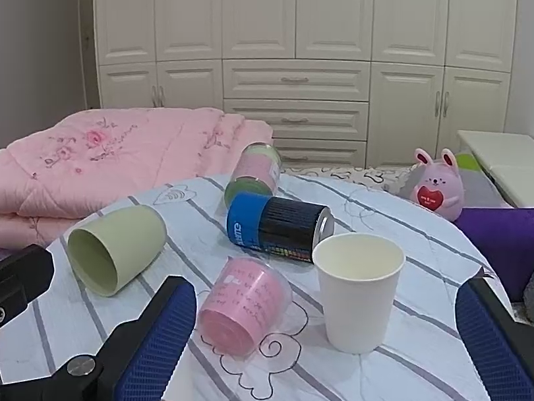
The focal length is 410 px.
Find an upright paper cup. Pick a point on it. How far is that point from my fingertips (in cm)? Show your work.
Where the fingertips would meet: pixel (326, 289), depth ~ 12.9 cm
Upright paper cup: pixel (358, 293), depth ~ 28.7 cm
Forward = object depth - fingertip depth = 28.7 - 12.9 = 15.8 cm
Right of the fingertips ~ 2.4 cm
Down from the fingertips ~ 4.8 cm
Total distance = sqrt(forward**2 + right**2 + down**2) = sqrt(15.8**2 + 2.4**2 + 4.8**2) = 16.7 cm
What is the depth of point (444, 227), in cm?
52.1
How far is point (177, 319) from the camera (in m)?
0.102
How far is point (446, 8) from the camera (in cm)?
192.8
